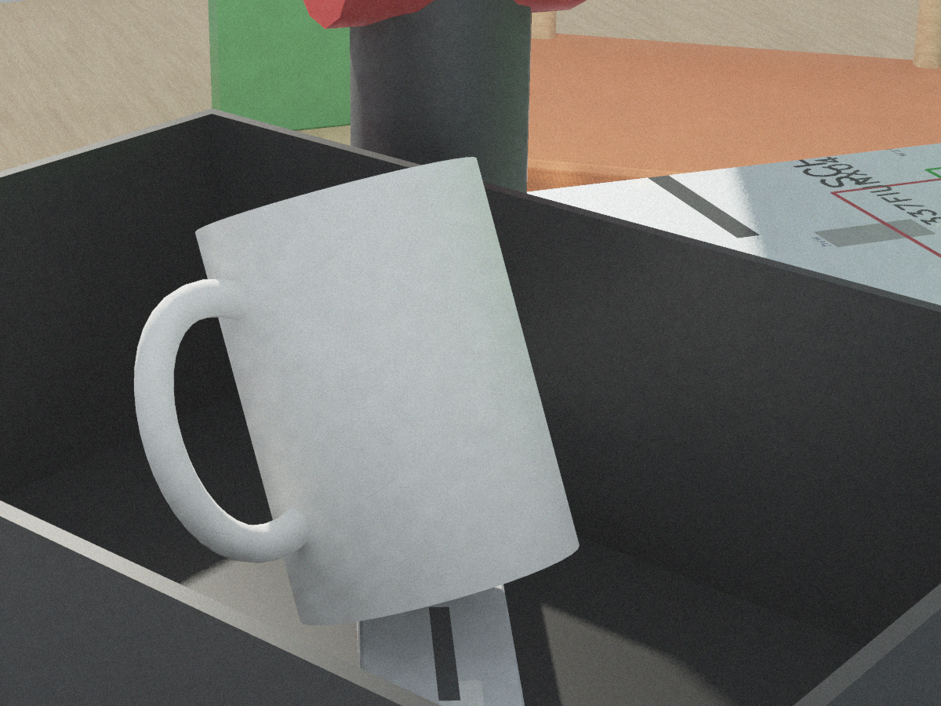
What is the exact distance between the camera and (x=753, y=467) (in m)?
0.647

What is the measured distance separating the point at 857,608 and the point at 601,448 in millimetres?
102

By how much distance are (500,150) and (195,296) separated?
0.899 feet

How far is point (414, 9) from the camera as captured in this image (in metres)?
0.746

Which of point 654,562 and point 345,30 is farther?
point 345,30

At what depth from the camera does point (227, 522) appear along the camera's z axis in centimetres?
52.1

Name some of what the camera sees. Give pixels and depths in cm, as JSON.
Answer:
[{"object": "mug", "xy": [368, 396], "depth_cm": 52.1}]

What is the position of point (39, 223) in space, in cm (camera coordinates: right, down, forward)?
(-14.9, -4.5, 70.5)

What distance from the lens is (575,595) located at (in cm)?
66.7

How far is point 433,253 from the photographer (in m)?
0.527

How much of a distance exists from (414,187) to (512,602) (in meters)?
0.187

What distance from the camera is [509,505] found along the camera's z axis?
53.0 centimetres

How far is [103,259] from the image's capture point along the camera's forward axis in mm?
733

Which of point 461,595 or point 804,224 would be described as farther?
point 804,224

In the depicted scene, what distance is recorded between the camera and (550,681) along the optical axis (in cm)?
61.9

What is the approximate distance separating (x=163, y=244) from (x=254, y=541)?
25.4 centimetres

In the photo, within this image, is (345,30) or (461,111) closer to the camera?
(461,111)

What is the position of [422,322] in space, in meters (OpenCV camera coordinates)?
(-0.012, -0.008, 0.523)
